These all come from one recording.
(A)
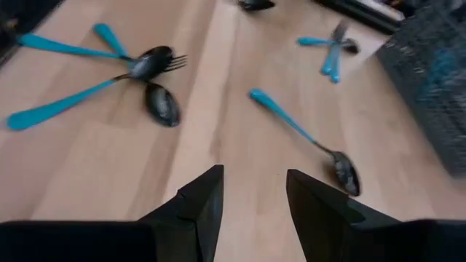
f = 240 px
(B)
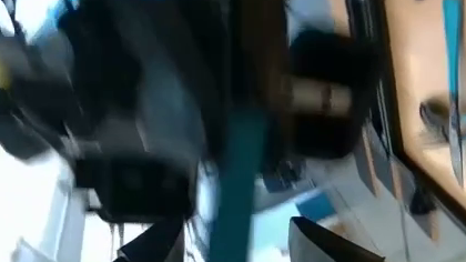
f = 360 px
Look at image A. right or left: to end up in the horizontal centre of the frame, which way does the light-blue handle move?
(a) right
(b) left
(a) right
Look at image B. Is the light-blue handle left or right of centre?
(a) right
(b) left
(a) right
